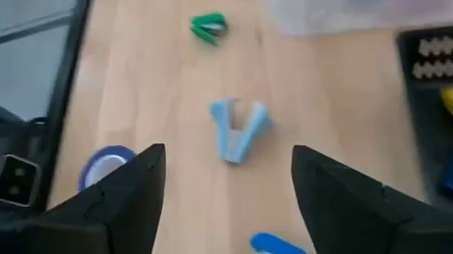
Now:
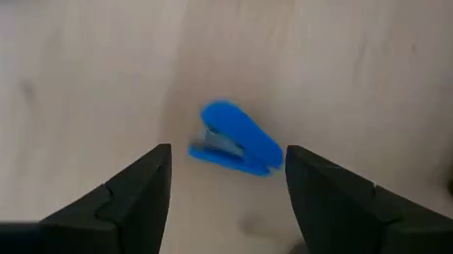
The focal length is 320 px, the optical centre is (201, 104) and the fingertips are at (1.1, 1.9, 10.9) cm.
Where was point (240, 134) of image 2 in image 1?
[277, 249]
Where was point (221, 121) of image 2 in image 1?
[264, 244]
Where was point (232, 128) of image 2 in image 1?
[271, 247]
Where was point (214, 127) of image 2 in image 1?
[260, 248]
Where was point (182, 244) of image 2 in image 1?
out of view
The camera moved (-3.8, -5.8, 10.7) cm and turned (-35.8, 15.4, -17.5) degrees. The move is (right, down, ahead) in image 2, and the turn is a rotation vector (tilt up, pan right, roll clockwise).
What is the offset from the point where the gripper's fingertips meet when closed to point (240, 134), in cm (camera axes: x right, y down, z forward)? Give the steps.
In image 1: (277, 249)
Lens distortion: small
Corrected for the turn = (277, 249) rotated by (35.8, -15.4, 17.5) degrees = (173, 42)
Shift in y = 42 - 134 = -92 px
Pixels from centre = 42 - 104 = -62 px
Depth = (focal length * move down - pixels from centre * move ahead) / shift = (320 * (-5.8) - (-62) * 10.7) / (-92) = (-1856 - (-663.4)) / (-92) = -1192.6 / (-92) = 13.0 cm
Right of the camera = (x - centre x) * depth / focal length = (240 - 201) * 13.0 / 320 = 1.6 cm
Down from the camera = (y - centre y) * depth / focal length = (134 - 104) * 13.0 / 320 = 1.2 cm
Offset = (right, down, depth) - fingertips = (1.6, 1.2, 13.0) - (1.1, 1.9, 10.9) = (0.5, -0.7, 2.1) cm
If I closed now, would that point be between the fingertips? no
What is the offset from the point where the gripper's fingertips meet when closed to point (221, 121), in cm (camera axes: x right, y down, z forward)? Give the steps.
In image 1: (264, 244)
Lens distortion: small
Corrected for the turn = (264, 244) rotated by (35.8, -15.4, 17.5) degrees = (163, 35)
Shift in y = 35 - 121 = -86 px
Pixels from centre = 35 - 104 = -69 px
Depth = (focal length * move down - pixels from centre * move ahead) / shift = (320 * (-5.8) - (-69) * 10.7) / (-86) = (-1856 - (-738.3)) / (-86) = -1117.7 / (-86) = 13.0 cm
Right of the camera = (x - centre x) * depth / focal length = (221 - 201) * 13.0 / 320 = 0.8 cm
Down from the camera = (y - centre y) * depth / focal length = (121 - 104) * 13.0 / 320 = 0.7 cm
Offset = (right, down, depth) - fingertips = (0.8, 0.7, 13.0) - (1.1, 1.9, 10.9) = (-0.3, -1.2, 2.1) cm
If I closed now, would that point be between the fingertips? no
